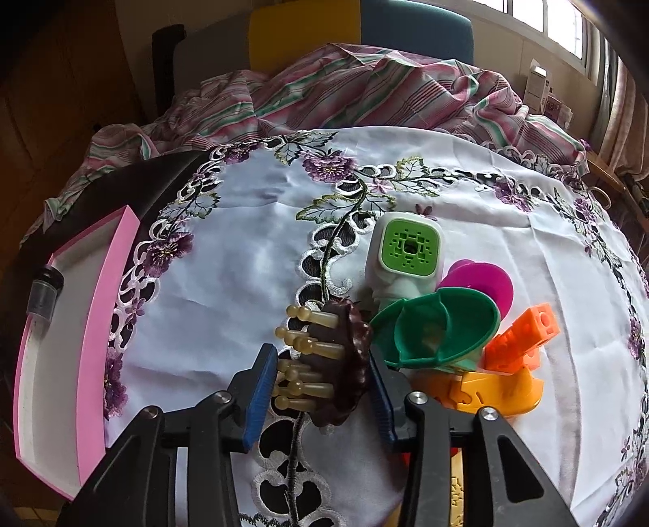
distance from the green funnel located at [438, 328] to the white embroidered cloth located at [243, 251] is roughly 159mm
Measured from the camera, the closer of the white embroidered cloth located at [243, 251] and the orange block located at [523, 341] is the orange block.
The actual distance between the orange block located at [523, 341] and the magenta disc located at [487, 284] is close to 43mm.
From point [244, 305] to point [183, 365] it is 62mm.
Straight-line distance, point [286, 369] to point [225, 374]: 57mm.
